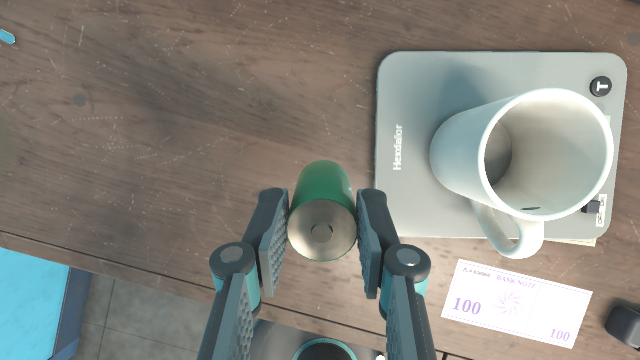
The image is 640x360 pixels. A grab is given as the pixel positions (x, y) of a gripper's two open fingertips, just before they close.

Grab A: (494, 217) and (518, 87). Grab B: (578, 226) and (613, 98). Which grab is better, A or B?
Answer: A

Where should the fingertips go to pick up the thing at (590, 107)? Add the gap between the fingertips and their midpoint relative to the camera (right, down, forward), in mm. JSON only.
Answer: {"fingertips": [[507, 218], [520, 88]], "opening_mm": 90, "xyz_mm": [134, -17, 209]}

